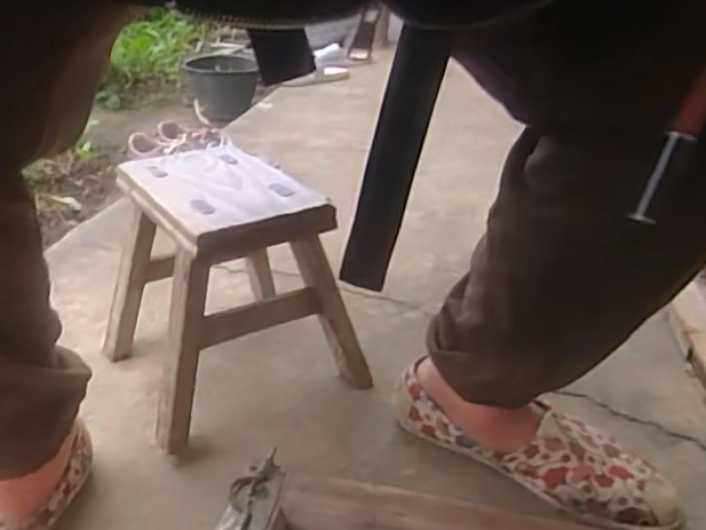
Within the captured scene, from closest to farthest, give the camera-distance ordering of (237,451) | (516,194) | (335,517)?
1. (516,194)
2. (335,517)
3. (237,451)

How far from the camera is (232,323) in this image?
0.667m

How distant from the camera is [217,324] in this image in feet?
2.157

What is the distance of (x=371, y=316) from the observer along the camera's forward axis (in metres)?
0.901

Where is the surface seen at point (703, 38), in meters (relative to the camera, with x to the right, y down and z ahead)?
(0.211, -0.137, 0.436)

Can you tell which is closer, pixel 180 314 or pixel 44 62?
pixel 44 62

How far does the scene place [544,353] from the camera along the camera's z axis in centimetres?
50.1

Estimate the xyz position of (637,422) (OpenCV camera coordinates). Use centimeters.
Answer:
(28.0, 15.6, 71.7)

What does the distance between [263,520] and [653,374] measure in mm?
462

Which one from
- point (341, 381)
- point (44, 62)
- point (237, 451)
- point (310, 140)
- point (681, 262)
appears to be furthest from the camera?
point (310, 140)

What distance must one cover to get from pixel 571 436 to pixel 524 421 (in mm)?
45

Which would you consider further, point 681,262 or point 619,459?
point 619,459

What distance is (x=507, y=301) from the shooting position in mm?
514

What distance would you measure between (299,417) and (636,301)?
344 mm

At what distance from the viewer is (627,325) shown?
18.79 inches

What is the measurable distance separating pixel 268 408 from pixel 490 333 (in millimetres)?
271

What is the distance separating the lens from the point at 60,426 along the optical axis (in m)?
0.517

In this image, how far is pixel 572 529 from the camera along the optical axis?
56.0cm

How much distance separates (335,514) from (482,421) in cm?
14.5

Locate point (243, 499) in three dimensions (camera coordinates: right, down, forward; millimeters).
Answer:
(-90, 190, 564)

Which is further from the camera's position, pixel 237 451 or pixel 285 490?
pixel 237 451

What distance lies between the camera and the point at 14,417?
0.443 m

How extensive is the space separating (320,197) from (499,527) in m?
0.312
